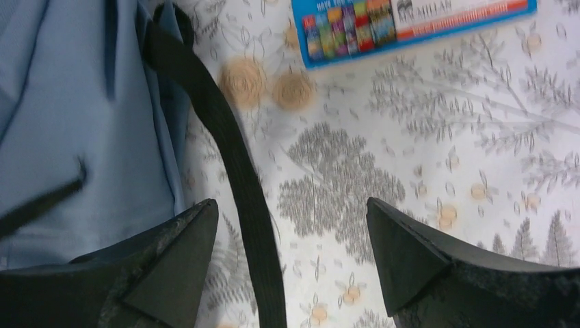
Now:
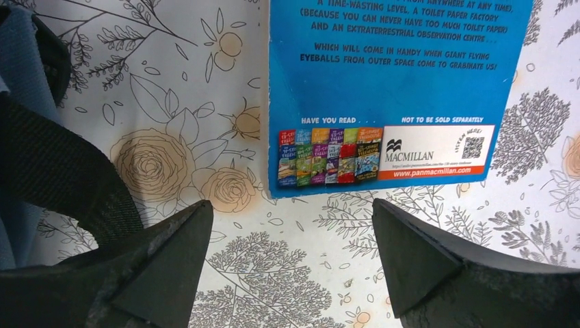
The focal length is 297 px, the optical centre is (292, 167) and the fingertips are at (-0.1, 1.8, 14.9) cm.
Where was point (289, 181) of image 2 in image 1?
[318, 56]
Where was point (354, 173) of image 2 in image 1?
[372, 39]
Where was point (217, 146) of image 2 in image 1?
[277, 57]
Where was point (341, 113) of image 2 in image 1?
out of view
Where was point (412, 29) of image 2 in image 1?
out of view
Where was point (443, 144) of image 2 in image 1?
out of view
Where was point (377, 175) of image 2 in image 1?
[395, 35]
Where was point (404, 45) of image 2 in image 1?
out of view
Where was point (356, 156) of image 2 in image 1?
[370, 22]
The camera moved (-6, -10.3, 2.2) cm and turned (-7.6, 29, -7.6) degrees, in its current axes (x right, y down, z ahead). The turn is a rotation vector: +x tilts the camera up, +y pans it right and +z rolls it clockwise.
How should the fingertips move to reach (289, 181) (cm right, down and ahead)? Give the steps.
Match in image 1: (318, 56)
Lens distortion: small
Without the rotation = (318, 56) rotated by (7.6, -29, 7.6) degrees = (177, -9)
Shift in y = -9 − 181 = -190 px
Pixels from centre = -9 − 167 = -176 px
Depth = (focal length × move down − pixels from centre × move ahead) / shift = (297 × (-10.3) − (-176) × 2.2) / (-190) = (-3059.1 − (-387.2)) / (-190) = -2671.9 / (-190) = 14.1 cm
Right of the camera = (x − centre x) × depth / focal length = (289 − 292) × 14.1 / 297 = -0.1 cm
Down from the camera = (y − centre y) × depth / focal length = (181 − 167) × 14.1 / 297 = 0.7 cm
From the fingertips = (right, down, depth) − fingertips = (-0.1, 0.7, 14.1) − (-0.1, 1.8, 14.9) = (0.0, -1.1, -0.8) cm
Would closing now pinch that exact spot? maybe
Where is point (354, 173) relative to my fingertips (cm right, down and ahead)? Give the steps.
Match in image 1: (372, 39)
Lens distortion: small
Without the rotation = (372, 39) rotated by (7.6, -29, 7.6) degrees = (239, -6)
Shift in y = -6 − 173 = -179 px
Pixels from centre = -6 − 167 = -173 px
Depth = (focal length × move down − pixels from centre × move ahead) / shift = (297 × (-10.3) − (-173) × 2.2) / (-179) = (-3059.1 − (-380.6)) / (-179) = -2678.5 / (-179) = 15.0 cm
Right of the camera = (x − centre x) × depth / focal length = (354 − 292) × 15.0 / 297 = 3.1 cm
Down from the camera = (y − centre y) × depth / focal length = (173 − 167) × 15.0 / 297 = 0.3 cm
From the fingertips = (right, down, depth) − fingertips = (3.1, 0.3, 15.0) − (-0.1, 1.8, 14.9) = (3.2, -1.5, 0.1) cm
Would closing now pinch that exact spot? maybe
